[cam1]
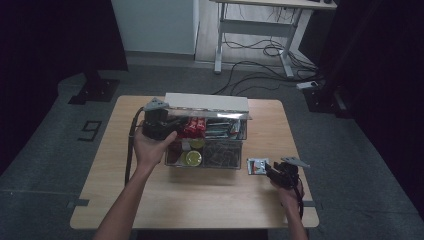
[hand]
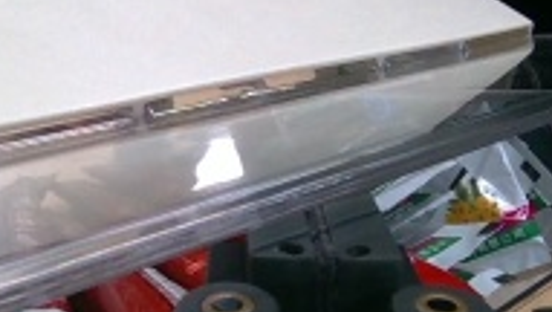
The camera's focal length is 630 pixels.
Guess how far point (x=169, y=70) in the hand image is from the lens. 0.170 meters
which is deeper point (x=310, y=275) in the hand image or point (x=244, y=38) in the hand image point (x=244, y=38) in the hand image
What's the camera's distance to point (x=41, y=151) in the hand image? 0.144 meters
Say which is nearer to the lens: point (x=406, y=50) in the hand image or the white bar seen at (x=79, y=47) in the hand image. the white bar seen at (x=79, y=47) in the hand image
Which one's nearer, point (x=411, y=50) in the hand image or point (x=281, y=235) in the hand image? point (x=281, y=235) in the hand image
